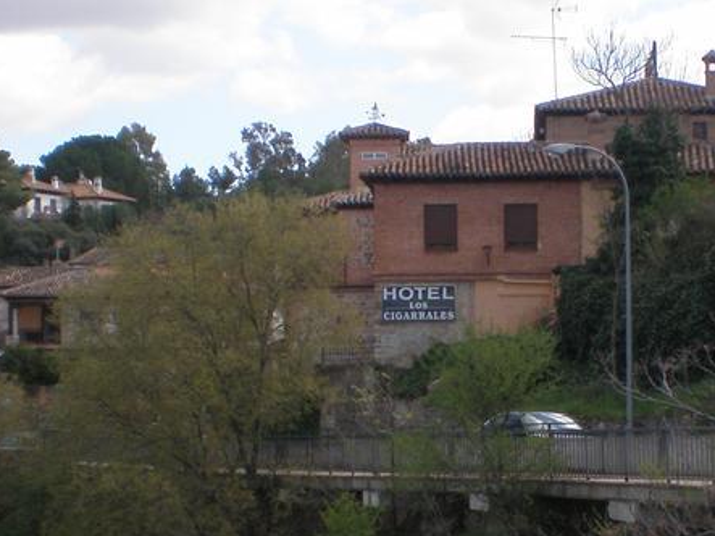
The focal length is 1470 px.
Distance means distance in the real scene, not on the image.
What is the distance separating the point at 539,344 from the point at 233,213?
9199 mm

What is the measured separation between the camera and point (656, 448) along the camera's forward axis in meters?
21.6

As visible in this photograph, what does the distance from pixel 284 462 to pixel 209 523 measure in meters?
2.68

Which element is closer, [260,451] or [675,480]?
[675,480]

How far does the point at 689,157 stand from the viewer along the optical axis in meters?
43.1

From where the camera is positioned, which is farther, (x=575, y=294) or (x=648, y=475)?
(x=575, y=294)

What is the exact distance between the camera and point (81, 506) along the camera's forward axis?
3273cm

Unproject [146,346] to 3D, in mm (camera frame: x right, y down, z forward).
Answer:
(-4735, 1774, 33623)

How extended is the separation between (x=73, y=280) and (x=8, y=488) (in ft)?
25.0

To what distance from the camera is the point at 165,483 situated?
106 ft

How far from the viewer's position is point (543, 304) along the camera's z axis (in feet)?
147

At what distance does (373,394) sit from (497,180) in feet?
38.8

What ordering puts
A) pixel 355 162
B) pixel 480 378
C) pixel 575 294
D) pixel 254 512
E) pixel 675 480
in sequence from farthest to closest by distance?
pixel 355 162
pixel 575 294
pixel 254 512
pixel 480 378
pixel 675 480

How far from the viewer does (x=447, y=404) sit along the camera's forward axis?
28.3m

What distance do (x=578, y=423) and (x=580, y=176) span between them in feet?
48.6

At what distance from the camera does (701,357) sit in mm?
33242

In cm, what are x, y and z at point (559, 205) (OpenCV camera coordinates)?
(622, -192, 4501)

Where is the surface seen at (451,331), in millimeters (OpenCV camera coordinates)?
(2848, 1938, 44509)

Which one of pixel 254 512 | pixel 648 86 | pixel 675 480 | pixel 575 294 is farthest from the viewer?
pixel 648 86

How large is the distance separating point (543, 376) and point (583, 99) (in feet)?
62.1

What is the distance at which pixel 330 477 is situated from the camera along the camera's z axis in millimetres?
32621

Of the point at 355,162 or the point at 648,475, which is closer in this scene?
the point at 648,475

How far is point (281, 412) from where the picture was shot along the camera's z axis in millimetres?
33947
